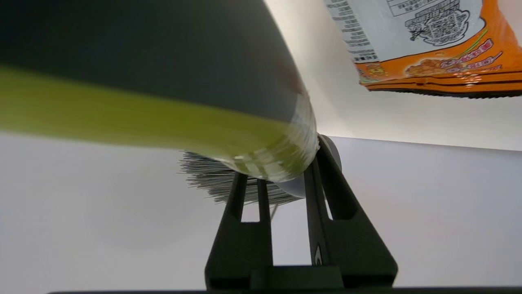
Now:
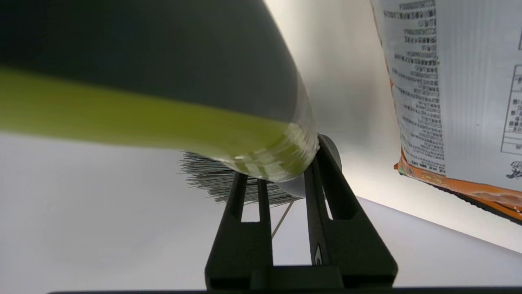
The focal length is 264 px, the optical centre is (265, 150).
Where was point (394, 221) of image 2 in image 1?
[390, 151]
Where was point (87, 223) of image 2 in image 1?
[128, 204]
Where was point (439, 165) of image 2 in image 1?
[371, 52]
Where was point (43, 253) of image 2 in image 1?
[98, 233]
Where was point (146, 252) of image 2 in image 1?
[180, 221]
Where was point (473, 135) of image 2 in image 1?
[376, 12]
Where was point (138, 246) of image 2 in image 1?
[173, 217]
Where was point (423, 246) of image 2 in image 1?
[417, 166]
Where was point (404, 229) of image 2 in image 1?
[399, 156]
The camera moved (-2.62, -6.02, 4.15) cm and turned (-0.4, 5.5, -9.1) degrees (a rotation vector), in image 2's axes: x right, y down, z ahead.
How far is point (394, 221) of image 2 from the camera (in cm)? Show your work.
Same point in image 1: (390, 151)
Lens distortion: small
Corrected for the turn = (390, 151) rotated by (0.4, -5.5, 9.1) degrees = (359, 166)
Parallax in y = 166 - 221 = -55 px
Pixels from centre = 166 - 150 = 16 px
Depth = (focal length * move down - pixels from centre * move ahead) / parallax = (264 * (-6.02) - 16 * 4.15) / (-55) = (-1589.28 - 66.4) / (-55) = -1655.68 / (-55) = 30.1 cm
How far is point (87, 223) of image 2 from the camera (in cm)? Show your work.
Same point in image 1: (128, 204)
Lens distortion: small
Corrected for the turn = (128, 204) rotated by (0.4, -5.5, 9.1) degrees = (87, 180)
Parallax in y = 180 - 223 = -43 px
Pixels from centre = 180 - 150 = 30 px
Depth = (focal length * move down - pixels from centre * move ahead) / parallax = (264 * (-6.02) - 30 * 4.15) / (-43) = (-1589.28 - 124.5) / (-43) = -1713.78 / (-43) = 39.9 cm
